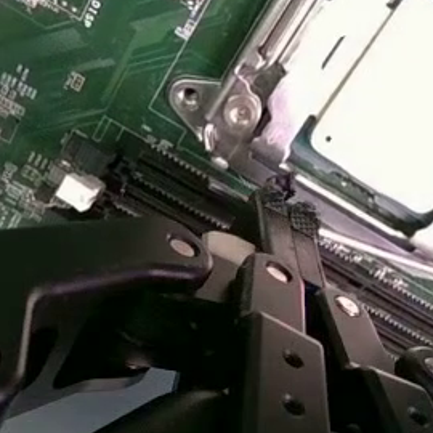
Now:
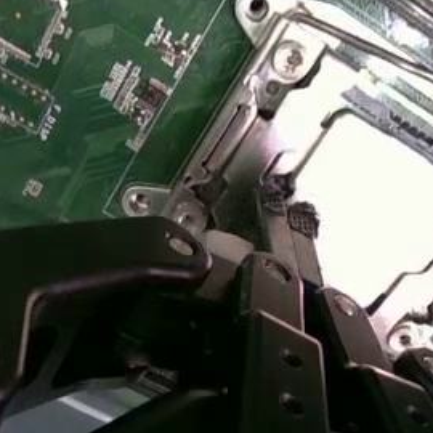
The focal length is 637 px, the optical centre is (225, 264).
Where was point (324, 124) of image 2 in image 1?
[391, 4]
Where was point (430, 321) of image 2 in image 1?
out of view
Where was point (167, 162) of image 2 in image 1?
[219, 52]
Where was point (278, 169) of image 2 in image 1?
[339, 55]
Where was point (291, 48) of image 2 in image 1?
out of view
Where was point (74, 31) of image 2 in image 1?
out of view
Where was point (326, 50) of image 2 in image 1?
out of view
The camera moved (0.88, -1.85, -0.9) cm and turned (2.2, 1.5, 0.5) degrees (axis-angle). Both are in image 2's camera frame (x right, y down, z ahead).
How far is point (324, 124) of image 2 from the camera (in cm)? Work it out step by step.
Match in image 1: (391, 4)
Lens distortion: small
With the camera's turn undone = (391, 4) rotated by (-2.2, -1.5, -0.5) degrees = (369, 32)
Parallax in y = 32 - 124 = -92 px
Pixels from centre = 32 - 264 = -232 px
Depth = (focal length * move down - pixels from centre * move ahead) / parallax = (637 * (-1.85) - (-232) * (-0.9)) / (-92) = (-1178.45 - 208.8) / (-92) = -1387.25 / (-92) = 15.1 cm
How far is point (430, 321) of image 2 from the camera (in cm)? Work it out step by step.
Match in image 1: out of view, so can't triangulate
Depth by eye: about 17.6 cm
